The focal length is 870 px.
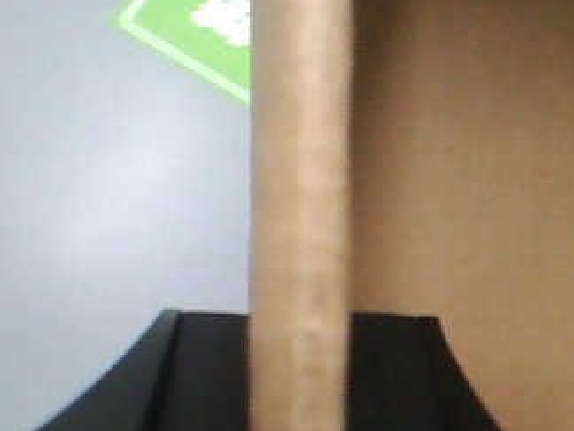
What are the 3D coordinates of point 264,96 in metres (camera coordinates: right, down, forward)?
(-0.003, -0.014, 0.099)

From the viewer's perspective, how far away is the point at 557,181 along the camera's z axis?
0.299 metres

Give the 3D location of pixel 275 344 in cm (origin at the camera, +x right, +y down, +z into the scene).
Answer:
(-0.1, 1.4, 9.4)

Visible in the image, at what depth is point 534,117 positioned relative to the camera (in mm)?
295

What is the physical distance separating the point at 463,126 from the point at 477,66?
0.022 meters

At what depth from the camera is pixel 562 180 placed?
30.1 cm

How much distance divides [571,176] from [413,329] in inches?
8.33

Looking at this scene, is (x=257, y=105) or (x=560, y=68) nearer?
(x=257, y=105)

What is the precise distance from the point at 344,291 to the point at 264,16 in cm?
3.3

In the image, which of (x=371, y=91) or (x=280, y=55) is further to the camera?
(x=371, y=91)

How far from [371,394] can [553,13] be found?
238mm

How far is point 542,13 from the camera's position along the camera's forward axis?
30.3cm

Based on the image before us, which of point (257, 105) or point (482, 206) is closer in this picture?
point (257, 105)

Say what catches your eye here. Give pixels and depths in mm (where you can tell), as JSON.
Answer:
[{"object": "box", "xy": [528, 155], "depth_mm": 303}, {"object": "green diamond marker", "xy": [201, 13]}]

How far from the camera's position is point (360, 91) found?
0.322 meters

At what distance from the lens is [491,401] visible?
0.330 m

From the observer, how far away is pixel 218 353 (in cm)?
10.5

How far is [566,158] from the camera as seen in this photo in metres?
0.305
